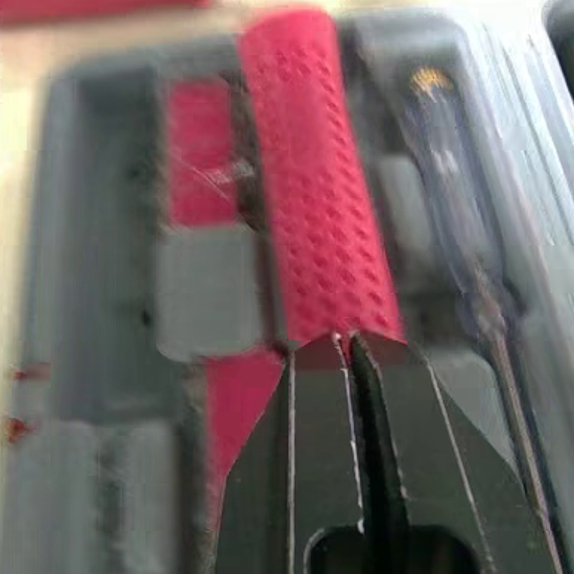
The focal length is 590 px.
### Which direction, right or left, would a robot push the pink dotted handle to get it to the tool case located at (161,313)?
left

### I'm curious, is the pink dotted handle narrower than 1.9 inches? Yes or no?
Yes.

